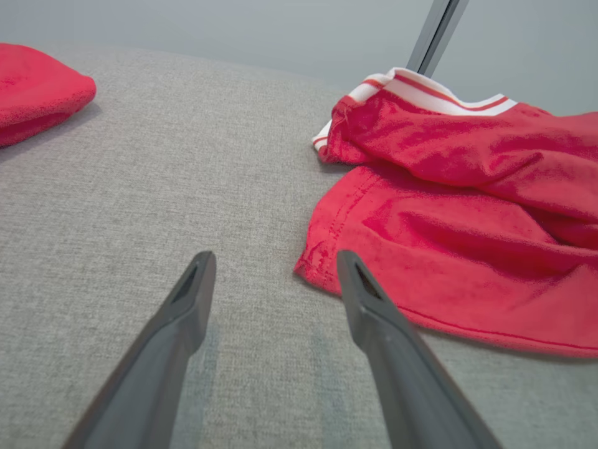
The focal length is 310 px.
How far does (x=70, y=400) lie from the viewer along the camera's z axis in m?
0.103

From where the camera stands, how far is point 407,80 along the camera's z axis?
0.196 metres

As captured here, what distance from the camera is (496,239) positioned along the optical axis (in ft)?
0.541

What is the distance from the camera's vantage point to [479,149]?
0.623 feet

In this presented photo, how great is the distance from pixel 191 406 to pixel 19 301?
85 mm

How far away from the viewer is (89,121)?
20.2 centimetres

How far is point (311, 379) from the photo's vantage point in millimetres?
125

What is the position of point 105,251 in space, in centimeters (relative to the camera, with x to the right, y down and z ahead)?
(-9.2, 1.3, 14.0)

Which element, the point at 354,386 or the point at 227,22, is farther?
the point at 227,22

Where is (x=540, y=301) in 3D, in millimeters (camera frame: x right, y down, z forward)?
(122, 39, 159)

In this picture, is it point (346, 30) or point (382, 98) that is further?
point (346, 30)

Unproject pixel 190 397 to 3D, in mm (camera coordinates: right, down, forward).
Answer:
(-40, 64, 112)

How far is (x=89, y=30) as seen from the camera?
0.528 meters

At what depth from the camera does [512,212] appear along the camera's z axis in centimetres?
18.7

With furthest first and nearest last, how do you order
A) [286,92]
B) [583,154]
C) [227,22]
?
[227,22], [286,92], [583,154]

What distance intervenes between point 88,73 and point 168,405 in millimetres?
304

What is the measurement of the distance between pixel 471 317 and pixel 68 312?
0.181 m

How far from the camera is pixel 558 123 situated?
201 millimetres

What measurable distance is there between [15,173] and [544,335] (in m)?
0.291

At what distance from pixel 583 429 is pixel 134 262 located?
8.53 inches

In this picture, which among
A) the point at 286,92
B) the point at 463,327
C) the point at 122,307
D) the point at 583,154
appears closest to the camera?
the point at 122,307

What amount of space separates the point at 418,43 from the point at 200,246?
0.632 meters

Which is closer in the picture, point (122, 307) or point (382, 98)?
point (122, 307)
